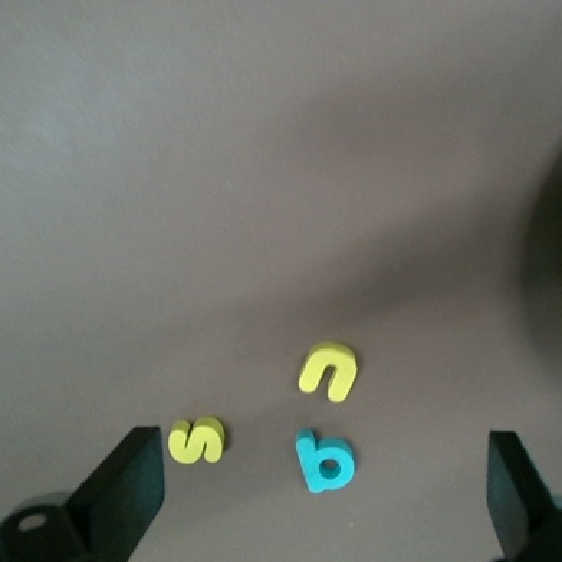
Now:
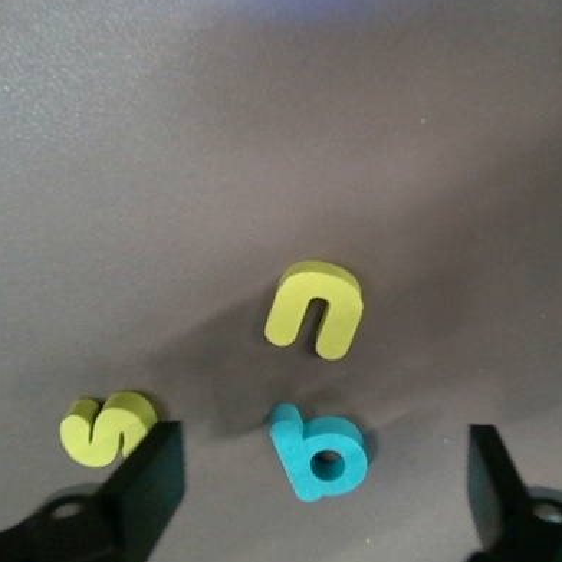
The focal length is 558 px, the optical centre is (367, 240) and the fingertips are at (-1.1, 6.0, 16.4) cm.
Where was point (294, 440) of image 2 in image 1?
[309, 451]
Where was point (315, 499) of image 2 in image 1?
[320, 491]
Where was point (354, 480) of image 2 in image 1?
[345, 480]
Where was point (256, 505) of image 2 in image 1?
[281, 494]
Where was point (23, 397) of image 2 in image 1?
[147, 417]
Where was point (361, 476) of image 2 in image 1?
[350, 477]
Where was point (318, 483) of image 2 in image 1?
[322, 480]
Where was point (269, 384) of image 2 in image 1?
[296, 415]
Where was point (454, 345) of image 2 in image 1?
[411, 396]
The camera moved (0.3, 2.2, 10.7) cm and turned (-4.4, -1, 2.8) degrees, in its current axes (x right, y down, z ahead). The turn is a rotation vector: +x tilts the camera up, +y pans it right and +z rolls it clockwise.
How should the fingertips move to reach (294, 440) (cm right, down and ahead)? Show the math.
Match in image 1: (309, 451)
Lens distortion: small
Corrected for the turn = (309, 451) rotated by (4.4, 1, -2.8) degrees = (329, 405)
Shift in x = 329 - 294 = 35 px
Pixels from centre = 329 - 367 = -38 px
Depth = (focal length * move right - pixels from centre * move ahead) / shift = (558 * 0.3 - (-38) * 10.7) / 35 = (167.4 - (-406.6)) / 35 = 574 / 35 = 16.4 cm
Right of the camera = (x - centre x) * depth / focal length = (294 - 367) * 16.4 / 558 = -2.1 cm
Down from the camera = (y - centre y) * depth / focal length = (440 - 240) * 16.4 / 558 = 5.9 cm
From the fingertips = (right, down, depth) - fingertips = (-2.1, 5.9, 16.4) - (-1.1, 6.0, 16.4) = (-1.0, -0.1, 0.0) cm
If I closed now, would that point be between the fingertips? yes
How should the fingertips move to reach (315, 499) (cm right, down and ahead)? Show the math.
Match in image 1: (320, 491)
Lens distortion: small
Corrected for the turn = (320, 491) rotated by (4.4, 1, -2.8) degrees = (342, 443)
Shift in y = 443 - 499 = -56 px
Pixels from centre = 443 - 240 = 203 px
Depth = (focal length * move down - pixels from centre * move ahead) / shift = (558 * 2.2 - 203 * 10.7) / (-56) = (1227.6 - 2172.1) / (-56) = -944.5 / (-56) = 16.9 cm
Right of the camera = (x - centre x) * depth / focal length = (315 - 367) * 16.9 / 558 = -1.6 cm
Down from the camera = (y - centre y) * depth / focal length = (499 - 240) * 16.9 / 558 = 7.8 cm
From the fingertips = (right, down, depth) - fingertips = (-1.6, 7.8, 16.9) - (-1.1, 6.0, 16.4) = (-0.5, 1.8, 0.5) cm
If I closed now, would that point be between the fingertips? no
